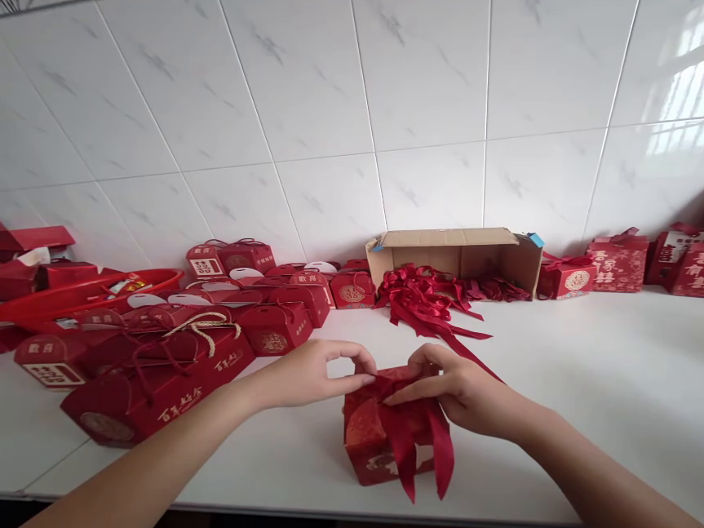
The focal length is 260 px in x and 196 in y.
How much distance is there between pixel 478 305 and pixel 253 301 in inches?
19.29

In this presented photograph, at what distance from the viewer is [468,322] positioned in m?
0.485

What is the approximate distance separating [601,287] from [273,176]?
2.899ft

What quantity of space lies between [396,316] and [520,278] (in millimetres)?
321

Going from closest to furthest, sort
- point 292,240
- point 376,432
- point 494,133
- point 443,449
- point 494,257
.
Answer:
point 443,449 < point 376,432 < point 494,133 < point 494,257 < point 292,240

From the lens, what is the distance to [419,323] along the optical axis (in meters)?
0.497

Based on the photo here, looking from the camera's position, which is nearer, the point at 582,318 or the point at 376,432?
the point at 376,432

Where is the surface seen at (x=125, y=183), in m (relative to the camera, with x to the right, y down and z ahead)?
(-0.599, -0.286, 0.826)

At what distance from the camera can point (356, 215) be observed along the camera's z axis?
0.709m

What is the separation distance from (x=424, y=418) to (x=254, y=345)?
0.359 metres

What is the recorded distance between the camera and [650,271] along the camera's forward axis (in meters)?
0.510

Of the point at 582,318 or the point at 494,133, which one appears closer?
the point at 582,318

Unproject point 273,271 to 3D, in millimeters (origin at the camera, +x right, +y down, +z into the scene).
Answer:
(-213, 30, 772)

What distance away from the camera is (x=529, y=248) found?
496 millimetres

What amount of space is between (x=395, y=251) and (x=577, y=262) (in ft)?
1.432

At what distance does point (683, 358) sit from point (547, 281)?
0.901ft

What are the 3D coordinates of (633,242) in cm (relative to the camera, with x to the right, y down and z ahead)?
(61.8, -6.6, 47.6)

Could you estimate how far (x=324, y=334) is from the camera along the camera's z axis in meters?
1.434

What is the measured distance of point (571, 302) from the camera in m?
0.491

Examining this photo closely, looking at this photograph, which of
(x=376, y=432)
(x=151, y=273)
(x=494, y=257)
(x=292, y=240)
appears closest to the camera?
(x=376, y=432)

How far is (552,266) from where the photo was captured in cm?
50.0

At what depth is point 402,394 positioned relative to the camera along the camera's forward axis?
0.740 feet

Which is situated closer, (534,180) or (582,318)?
(582,318)
